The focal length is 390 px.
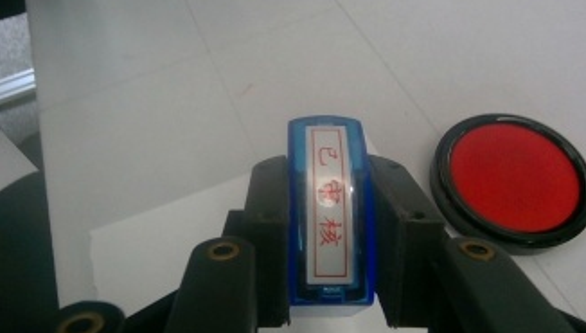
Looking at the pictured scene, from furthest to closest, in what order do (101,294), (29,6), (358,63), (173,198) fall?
(29,6)
(358,63)
(173,198)
(101,294)

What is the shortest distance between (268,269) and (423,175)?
0.449 feet

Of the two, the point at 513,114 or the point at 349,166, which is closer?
the point at 349,166

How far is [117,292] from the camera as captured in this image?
0.569 feet

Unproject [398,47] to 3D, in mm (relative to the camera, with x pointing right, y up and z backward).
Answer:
(64, 72, -237)

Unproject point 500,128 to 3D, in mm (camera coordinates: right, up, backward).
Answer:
(101, 18, -190)

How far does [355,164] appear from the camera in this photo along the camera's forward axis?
94 millimetres

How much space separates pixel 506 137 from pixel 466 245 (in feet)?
0.451

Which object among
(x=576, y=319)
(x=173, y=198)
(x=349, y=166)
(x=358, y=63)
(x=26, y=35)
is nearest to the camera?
(x=576, y=319)

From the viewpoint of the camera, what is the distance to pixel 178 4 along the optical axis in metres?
0.268

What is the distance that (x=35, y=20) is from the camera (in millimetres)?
269

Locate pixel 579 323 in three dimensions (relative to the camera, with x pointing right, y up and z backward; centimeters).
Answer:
(4.7, -2.5, -6.3)

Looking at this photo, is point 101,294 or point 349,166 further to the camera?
point 101,294

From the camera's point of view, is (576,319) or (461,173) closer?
(576,319)

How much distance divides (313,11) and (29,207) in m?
0.211

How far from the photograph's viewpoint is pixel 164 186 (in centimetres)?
19.9

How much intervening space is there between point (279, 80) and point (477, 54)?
0.118 meters

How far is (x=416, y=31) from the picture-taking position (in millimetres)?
243

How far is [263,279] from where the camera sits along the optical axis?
0.252 feet

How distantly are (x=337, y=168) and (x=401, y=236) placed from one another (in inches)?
0.97

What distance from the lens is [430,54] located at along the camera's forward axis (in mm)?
233

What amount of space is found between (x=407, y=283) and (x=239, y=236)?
0.034 m

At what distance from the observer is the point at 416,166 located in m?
0.196
